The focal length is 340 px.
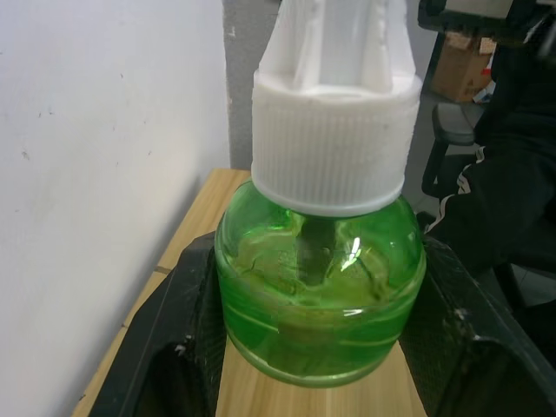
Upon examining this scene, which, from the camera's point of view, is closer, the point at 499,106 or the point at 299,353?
the point at 299,353

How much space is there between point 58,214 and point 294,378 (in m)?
0.244

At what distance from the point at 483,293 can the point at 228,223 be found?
0.166 feet

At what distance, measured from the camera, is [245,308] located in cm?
6.5

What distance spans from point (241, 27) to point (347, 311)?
2.171ft

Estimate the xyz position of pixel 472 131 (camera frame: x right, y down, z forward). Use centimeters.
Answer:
(54.4, -20.8, 93.9)

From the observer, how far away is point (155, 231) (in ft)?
1.366

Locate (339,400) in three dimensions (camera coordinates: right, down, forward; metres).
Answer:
(0.052, 0.160, 0.279)

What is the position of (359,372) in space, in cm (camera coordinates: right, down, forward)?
(1.7, 3.4, 7.0)

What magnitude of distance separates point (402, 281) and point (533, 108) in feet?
3.286

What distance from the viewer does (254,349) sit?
70 millimetres

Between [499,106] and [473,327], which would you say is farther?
[499,106]

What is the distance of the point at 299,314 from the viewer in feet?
0.199

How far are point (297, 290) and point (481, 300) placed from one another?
0.034 m

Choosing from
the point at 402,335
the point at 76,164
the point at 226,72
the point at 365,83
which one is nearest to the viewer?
the point at 365,83

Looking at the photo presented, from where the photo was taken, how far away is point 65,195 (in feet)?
0.830

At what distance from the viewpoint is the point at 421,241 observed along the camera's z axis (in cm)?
7.1

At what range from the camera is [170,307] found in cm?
6.2

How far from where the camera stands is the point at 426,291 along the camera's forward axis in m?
0.067

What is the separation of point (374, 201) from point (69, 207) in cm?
26.7

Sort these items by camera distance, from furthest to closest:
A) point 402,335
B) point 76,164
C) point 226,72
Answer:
1. point 226,72
2. point 76,164
3. point 402,335

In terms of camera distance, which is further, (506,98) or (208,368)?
(506,98)

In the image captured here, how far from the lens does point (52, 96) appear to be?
0.230 metres
